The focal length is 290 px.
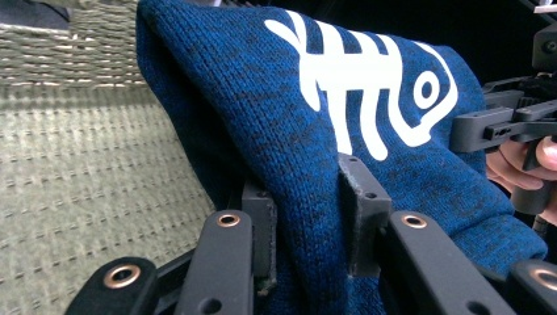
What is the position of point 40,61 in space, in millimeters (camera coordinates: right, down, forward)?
(-234, -95, 278)

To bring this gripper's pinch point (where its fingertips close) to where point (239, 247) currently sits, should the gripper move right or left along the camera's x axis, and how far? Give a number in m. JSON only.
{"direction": "left", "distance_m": 0.018}

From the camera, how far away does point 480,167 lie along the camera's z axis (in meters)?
0.187

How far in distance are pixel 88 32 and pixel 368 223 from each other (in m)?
0.325

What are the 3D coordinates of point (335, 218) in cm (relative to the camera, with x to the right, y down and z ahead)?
(1.6, 1.7, 8.2)

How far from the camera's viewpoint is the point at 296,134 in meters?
0.080

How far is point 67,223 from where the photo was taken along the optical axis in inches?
9.27

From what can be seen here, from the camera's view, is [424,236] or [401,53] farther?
[401,53]

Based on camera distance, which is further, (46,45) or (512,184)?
(46,45)

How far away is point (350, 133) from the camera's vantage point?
0.122 metres

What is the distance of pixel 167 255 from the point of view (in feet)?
0.846

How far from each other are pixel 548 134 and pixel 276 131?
196mm

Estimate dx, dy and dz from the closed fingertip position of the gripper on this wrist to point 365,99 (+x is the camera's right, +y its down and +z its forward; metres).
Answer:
(0.030, -0.034, 0.017)

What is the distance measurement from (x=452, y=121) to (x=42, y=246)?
0.307m

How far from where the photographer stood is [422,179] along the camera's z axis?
0.444ft

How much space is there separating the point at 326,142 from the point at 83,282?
0.232 meters

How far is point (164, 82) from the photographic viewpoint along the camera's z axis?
91 millimetres

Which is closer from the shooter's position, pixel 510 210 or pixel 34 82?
pixel 510 210

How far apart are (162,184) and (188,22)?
24.9cm

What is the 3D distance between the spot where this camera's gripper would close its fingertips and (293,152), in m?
0.036

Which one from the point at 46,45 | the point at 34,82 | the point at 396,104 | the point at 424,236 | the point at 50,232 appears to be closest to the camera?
the point at 424,236

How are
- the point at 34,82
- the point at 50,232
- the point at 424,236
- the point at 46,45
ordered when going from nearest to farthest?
the point at 424,236, the point at 50,232, the point at 46,45, the point at 34,82

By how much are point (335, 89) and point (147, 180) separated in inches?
9.54

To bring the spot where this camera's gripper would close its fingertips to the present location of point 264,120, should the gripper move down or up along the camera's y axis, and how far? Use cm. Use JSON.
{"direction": "up", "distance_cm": 1.8}

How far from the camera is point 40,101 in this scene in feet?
0.941

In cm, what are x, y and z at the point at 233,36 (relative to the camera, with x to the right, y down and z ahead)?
(-1.3, -3.5, 8.2)

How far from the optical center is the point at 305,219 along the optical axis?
0.078m
